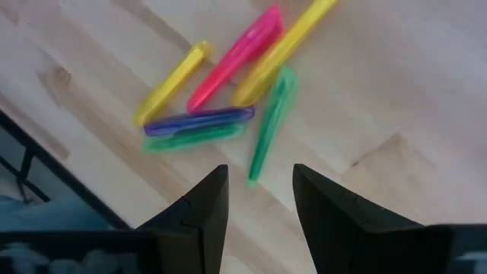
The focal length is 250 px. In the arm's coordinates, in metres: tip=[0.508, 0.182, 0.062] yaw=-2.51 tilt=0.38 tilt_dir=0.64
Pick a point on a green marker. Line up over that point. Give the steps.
Green marker: pixel (284, 87)
Where the gripper would land: (293, 132)
Offset right in the picture ≈ -0.007 m
Offset up in the picture ≈ 0.030 m
Picture right, in the arm's axes = (cos(yaw), sin(yaw)) = (cos(-2.51), sin(-2.51)) = (-0.807, -0.590)
Picture up, in the arm's axes = (-sin(yaw), cos(yaw)) = (0.590, -0.807)
Move = offset right · picture right + offset up · picture up = -0.007 · (-0.807, -0.590) + 0.030 · (0.590, -0.807) = (0.023, -0.020) m
New position = tip + move = (0.508, 0.182) + (0.023, -0.020) = (0.531, 0.162) m
Distance to move = √(0.023² + (-0.020)²) = 0.030 m
Lined up before moving (within 0.02 m)? 0.030 ≥ 0.02, so no
